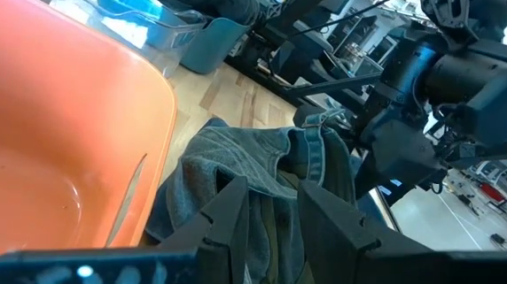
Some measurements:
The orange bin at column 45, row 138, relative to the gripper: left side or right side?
left
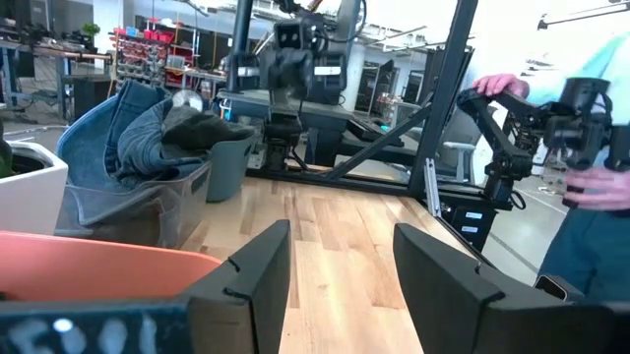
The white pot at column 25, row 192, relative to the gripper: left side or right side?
left
